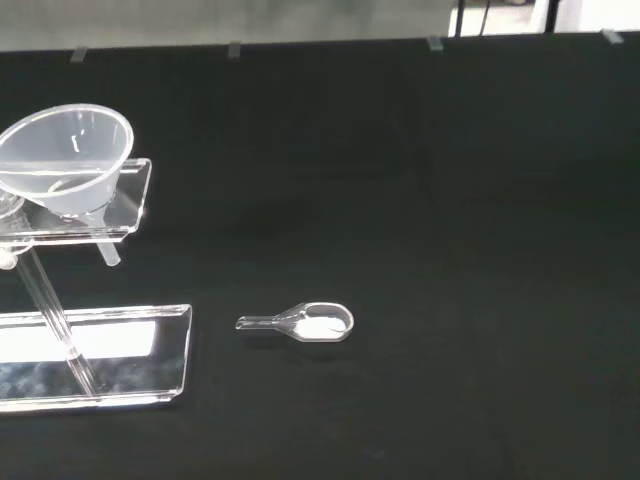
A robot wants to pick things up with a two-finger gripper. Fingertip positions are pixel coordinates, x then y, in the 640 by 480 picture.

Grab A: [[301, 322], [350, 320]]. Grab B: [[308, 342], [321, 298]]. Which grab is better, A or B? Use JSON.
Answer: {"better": "B", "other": "finger_hits_object"}

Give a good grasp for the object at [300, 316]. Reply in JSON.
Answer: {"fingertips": [[308, 348], [324, 292]]}

